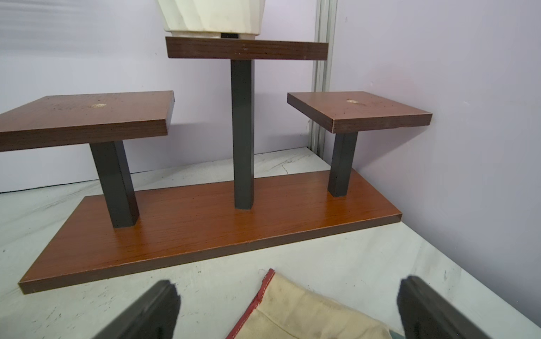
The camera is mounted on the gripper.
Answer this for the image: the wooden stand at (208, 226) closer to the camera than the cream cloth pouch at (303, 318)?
no
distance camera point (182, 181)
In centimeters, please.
approx. 46.6cm
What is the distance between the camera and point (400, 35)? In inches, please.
approx. 13.4in
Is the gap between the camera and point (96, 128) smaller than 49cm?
yes
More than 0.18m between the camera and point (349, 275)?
yes
